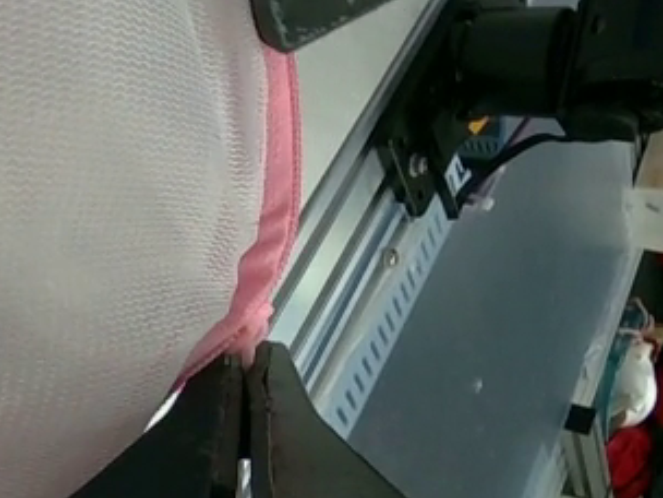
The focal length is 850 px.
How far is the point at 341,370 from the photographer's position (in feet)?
1.485

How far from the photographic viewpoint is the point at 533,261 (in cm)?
71.5

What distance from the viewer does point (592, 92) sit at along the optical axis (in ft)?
1.496

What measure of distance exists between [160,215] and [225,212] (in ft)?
0.037

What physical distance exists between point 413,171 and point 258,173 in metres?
0.358

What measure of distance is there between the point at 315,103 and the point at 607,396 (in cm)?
94.3

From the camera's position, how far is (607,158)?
877 millimetres

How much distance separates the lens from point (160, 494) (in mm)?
81

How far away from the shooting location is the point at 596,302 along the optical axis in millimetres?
921

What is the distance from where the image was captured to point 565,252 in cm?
79.6

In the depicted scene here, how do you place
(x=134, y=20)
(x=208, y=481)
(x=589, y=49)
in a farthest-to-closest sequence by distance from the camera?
(x=589, y=49) > (x=134, y=20) > (x=208, y=481)

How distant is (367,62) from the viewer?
441 mm

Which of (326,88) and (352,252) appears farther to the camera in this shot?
(352,252)

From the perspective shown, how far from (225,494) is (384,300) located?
40.7 centimetres

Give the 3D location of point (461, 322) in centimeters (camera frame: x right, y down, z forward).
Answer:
(8.8, 5.0, 59.8)

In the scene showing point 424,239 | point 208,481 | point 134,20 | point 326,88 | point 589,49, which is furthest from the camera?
point 424,239

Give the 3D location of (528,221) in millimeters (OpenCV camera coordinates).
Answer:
(153, -21, 690)

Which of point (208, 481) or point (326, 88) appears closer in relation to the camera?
point (208, 481)

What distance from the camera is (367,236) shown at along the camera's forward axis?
465 mm

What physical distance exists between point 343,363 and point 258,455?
14.27 inches

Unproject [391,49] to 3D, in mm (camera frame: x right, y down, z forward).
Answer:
(31, -107, 462)

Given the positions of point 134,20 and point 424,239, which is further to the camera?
point 424,239

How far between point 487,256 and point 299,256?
0.804ft
